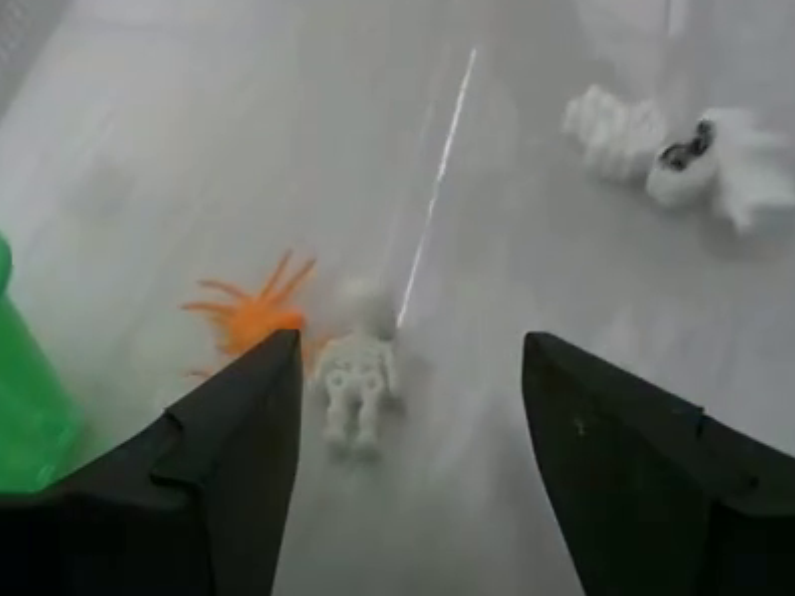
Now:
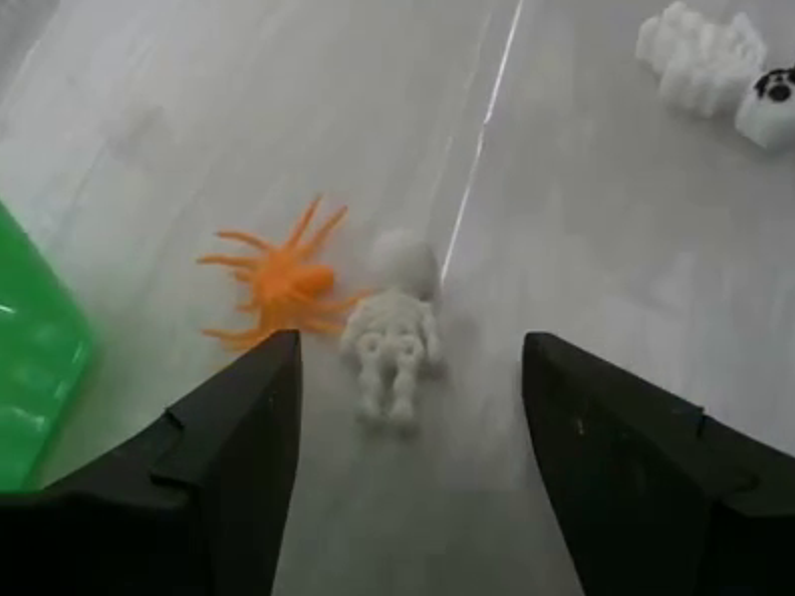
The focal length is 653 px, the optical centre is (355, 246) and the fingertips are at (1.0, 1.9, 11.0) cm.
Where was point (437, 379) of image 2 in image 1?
[396, 411]
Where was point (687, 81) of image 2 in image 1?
[606, 153]
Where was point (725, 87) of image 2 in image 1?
[636, 159]
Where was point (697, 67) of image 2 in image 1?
[613, 141]
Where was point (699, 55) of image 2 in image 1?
[615, 131]
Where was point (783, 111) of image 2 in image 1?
[683, 179]
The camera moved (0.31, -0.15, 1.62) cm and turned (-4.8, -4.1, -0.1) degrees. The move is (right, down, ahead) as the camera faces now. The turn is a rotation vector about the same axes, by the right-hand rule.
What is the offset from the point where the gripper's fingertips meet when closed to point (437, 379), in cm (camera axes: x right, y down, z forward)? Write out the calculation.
Same point in image 1: (396, 411)
Lens distortion: small
Without the rotation = (396, 411) rotated by (4.8, 4.1, 0.1) degrees = (442, 355)
Shift in y = 355 - 379 = -24 px
Pixels from centre = 355 - 246 = 109 px
Depth = (focal length * move down - pixels from centre * move ahead) / shift = (653 * (-0.15) - 109 * 1.62) / (-24) = (-97.95 - 176.58) / (-24) = -274.53 / (-24) = 11.4 cm
Right of the camera = (x - centre x) * depth / focal length = (437 - 355) * 11.4 / 653 = 1.4 cm
Down from the camera = (y - centre y) * depth / focal length = (379 - 246) * 11.4 / 653 = 2.3 cm
From the fingertips = (right, down, depth) - fingertips = (1.4, 2.3, 11.4) - (1.0, 1.9, 11.0) = (0.4, 0.4, 0.4) cm
Would closing now pinch that exact spot? yes
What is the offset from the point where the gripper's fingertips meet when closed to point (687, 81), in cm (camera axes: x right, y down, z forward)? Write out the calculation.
Same point in image 1: (606, 153)
Lens distortion: small, but the point shifts too little to triangulate reliably
Estimated depth ~ 12.3 cm
Right of the camera = (x - centre x) * depth / focal length = (687 - 355) * 12.3 / 653 = 6.3 cm
Down from the camera = (y - centre y) * depth / focal length = (81 - 246) * 12.3 / 653 = -3.1 cm
From the fingertips = (right, down, depth) - fingertips = (6.3, -3.1, 12.3) - (1.0, 1.9, 11.0) = (5.3, -5.0, 1.3) cm
Would closing now pinch that exact spot? no
